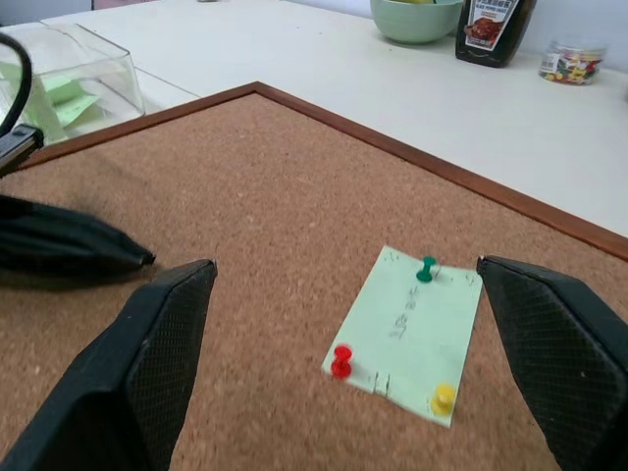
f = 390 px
Okay, the point at (616, 62) versus the point at (365, 107): which one's closer to the camera? The point at (365, 107)
Let me know the depth of the point at (599, 222). I need it in centimetres. No need to be exact. Say it as you would aloud. Twenty-three centimetres
Find the depth of the point at (473, 183). I need it in centimetres. No need to be exact. Say it as you would aloud. Twenty-five centimetres
So is the point at (68, 121) further from the camera than 70 centimetres, would you say? No
Depth estimate for the point at (410, 417), please. I need it in centimetres. No need to be exact. Say it as you would aloud. Fourteen centimetres
How far away from the viewer does the point at (245, 88) sit? I need it in centimetres. No need to be exact. Say it as you would aloud. Thirty-eight centimetres
Between the point at (245, 88) and the point at (365, 107), what's the distance? I need it in centimetres. No need to be exact. Say it as you would aloud. Twelve centimetres
